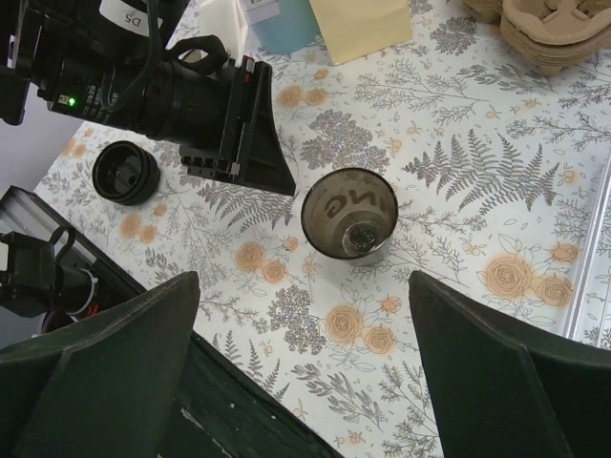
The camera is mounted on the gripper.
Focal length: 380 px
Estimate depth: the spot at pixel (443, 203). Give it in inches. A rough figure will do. The camera is 16 inches from the spot at pixel (443, 203).
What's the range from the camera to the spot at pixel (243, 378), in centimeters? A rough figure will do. It's 43 centimeters away.
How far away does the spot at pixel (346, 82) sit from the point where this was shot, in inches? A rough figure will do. The spot at pixel (346, 82) sits about 20 inches away.
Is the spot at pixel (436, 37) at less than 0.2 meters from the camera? No.
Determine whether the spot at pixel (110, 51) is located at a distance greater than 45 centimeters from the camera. No.
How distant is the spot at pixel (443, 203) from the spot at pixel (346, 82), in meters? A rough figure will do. About 0.22 meters, straight-line.
